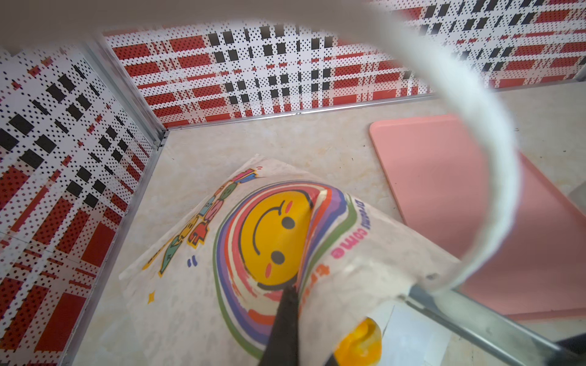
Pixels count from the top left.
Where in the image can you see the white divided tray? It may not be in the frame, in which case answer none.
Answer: none
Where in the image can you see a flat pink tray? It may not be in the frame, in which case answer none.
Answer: <443, 189>
